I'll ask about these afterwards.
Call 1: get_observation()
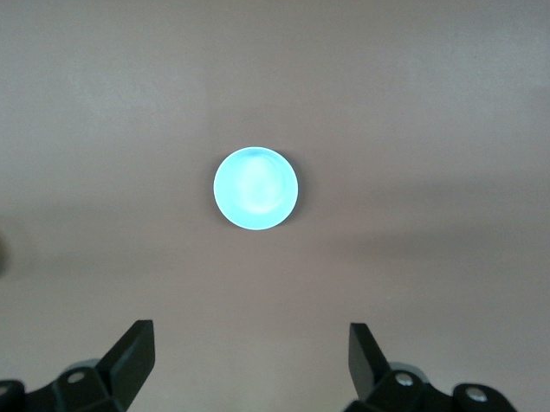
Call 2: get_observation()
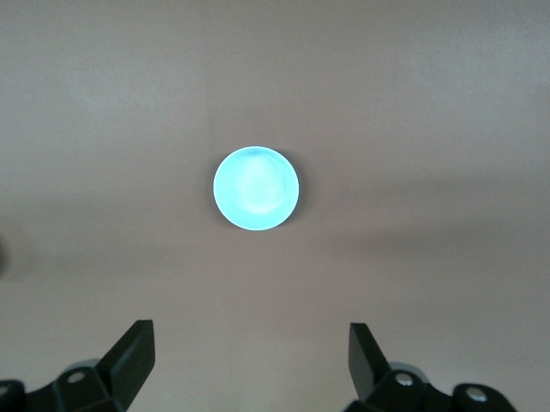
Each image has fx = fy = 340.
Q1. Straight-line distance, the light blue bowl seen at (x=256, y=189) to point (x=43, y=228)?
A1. 35.1 cm.

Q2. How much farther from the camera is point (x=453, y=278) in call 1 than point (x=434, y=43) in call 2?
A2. 9.1 cm.

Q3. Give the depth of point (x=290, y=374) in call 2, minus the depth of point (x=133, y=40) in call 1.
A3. 12.1 cm.

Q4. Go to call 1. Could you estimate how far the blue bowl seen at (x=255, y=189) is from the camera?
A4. 51.9 cm.

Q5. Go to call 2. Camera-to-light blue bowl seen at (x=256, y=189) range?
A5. 51.3 cm.

